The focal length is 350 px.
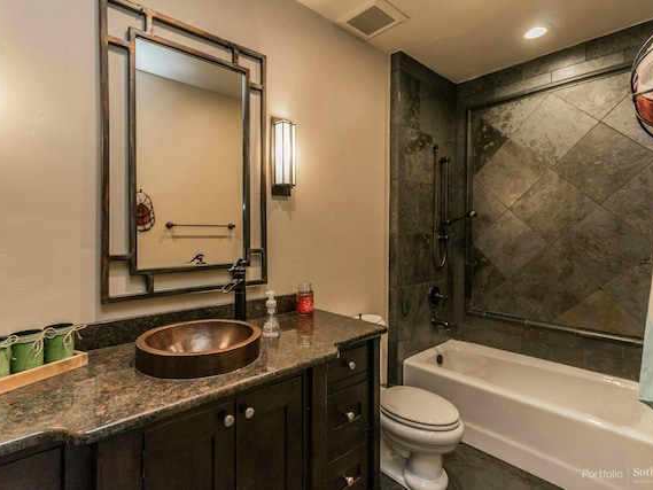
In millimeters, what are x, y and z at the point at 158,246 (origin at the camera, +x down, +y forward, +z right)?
(5, 1446, -703)

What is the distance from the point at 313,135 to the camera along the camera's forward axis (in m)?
2.05

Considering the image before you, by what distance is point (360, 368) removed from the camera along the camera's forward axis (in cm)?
158

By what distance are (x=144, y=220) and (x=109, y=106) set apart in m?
0.45

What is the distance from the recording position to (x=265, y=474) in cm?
115

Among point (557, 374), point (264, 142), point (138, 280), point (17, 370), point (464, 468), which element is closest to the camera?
point (17, 370)

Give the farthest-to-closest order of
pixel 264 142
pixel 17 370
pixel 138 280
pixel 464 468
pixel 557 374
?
pixel 557 374 → pixel 464 468 → pixel 264 142 → pixel 138 280 → pixel 17 370

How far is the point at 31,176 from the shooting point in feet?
3.78

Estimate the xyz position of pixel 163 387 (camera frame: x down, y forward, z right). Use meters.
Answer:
(0.41, 0.99, -0.47)

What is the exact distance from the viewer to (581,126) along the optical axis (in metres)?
2.49

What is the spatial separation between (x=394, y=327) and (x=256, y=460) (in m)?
1.62

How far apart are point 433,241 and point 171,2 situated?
2.29 m

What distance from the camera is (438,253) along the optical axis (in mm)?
2920

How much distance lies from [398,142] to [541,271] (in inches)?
57.7

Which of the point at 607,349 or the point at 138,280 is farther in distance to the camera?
the point at 607,349

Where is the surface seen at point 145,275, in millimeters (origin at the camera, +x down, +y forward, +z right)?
(126, 1404, -738)

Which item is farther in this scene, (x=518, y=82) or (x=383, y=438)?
(x=518, y=82)

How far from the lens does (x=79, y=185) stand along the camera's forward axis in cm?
125

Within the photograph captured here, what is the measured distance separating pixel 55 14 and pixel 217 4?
0.68 metres

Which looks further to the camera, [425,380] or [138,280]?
[425,380]

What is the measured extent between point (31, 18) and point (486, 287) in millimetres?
3169

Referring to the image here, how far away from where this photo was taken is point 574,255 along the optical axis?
2.54m

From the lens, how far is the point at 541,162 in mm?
2672
